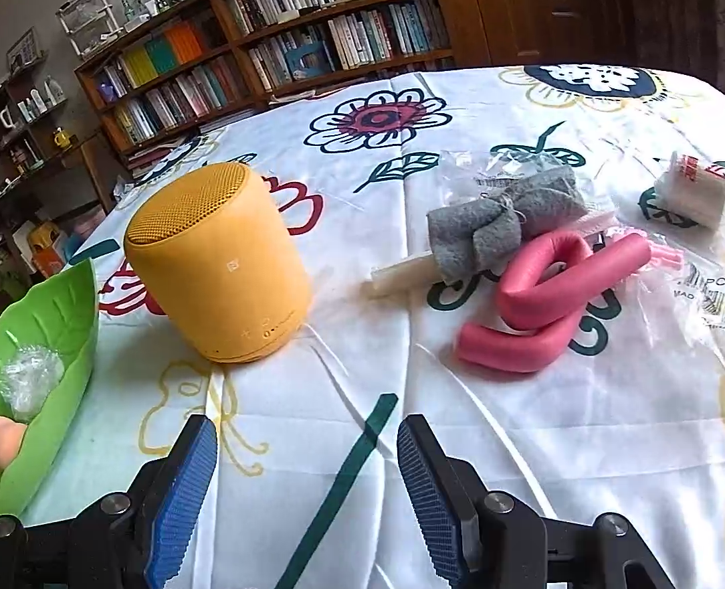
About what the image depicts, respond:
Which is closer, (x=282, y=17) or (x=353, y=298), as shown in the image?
(x=353, y=298)

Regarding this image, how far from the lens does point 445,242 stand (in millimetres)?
179

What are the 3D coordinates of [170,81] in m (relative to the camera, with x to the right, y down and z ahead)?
(-0.819, -0.964, 1.513)

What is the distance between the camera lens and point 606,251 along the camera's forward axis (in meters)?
0.149

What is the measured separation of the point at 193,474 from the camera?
0.090 metres

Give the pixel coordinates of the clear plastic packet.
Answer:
(715, 292)

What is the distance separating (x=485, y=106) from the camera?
13.71 inches

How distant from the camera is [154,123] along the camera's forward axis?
1.648 meters

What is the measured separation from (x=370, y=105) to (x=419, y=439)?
0.401 m

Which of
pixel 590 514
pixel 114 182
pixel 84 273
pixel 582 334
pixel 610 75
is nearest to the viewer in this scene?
pixel 590 514

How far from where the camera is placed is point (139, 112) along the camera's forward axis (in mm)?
1608

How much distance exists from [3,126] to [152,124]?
47.26 inches

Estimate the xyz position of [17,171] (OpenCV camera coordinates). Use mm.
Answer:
(-2164, -841, 1867)

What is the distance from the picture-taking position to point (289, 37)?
135.9 centimetres

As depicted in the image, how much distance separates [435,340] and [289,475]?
84mm

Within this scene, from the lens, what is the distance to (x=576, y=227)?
6.94 inches

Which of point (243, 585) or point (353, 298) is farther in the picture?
point (353, 298)

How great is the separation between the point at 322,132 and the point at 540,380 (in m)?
0.332
